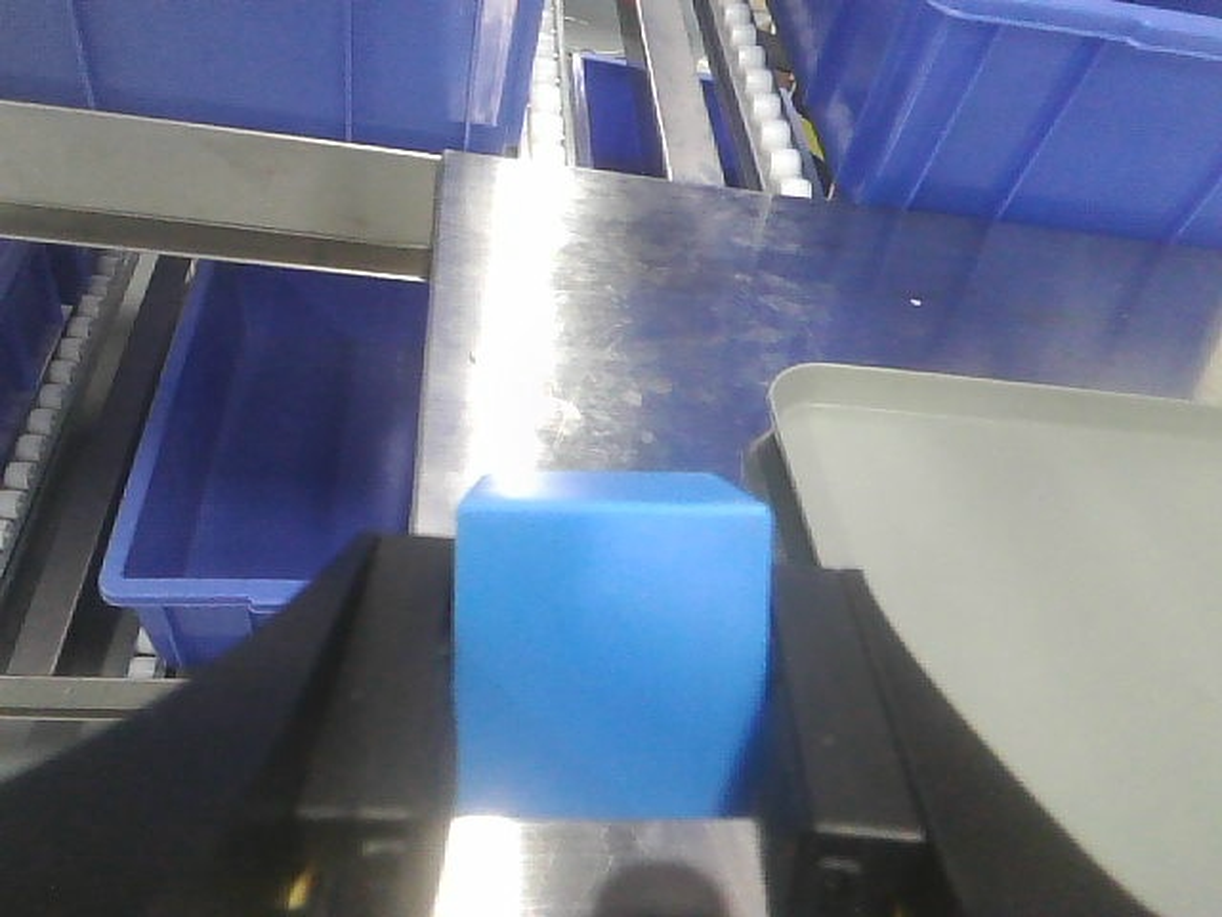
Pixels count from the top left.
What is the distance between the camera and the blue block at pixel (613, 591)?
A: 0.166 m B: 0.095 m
B
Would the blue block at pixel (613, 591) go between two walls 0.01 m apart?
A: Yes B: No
B
